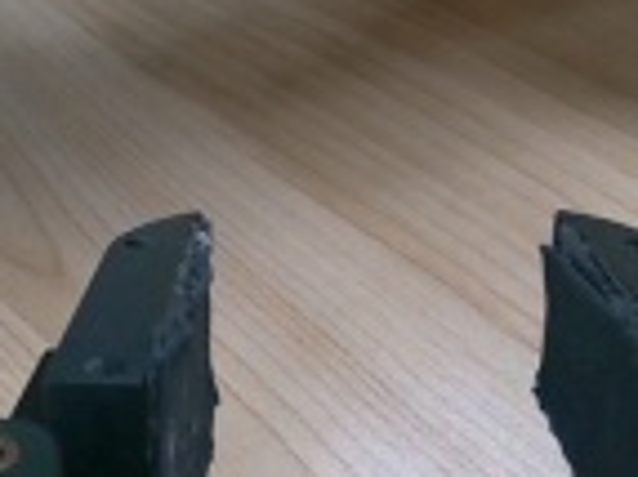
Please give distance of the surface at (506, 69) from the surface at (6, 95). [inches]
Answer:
5.3 in
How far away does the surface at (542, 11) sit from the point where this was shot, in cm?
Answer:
26.5 cm
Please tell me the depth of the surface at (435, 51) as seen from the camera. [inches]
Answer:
10.2 in
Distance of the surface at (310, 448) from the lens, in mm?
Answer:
184 mm
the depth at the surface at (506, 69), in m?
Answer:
0.250 m
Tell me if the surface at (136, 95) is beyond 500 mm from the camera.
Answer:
No
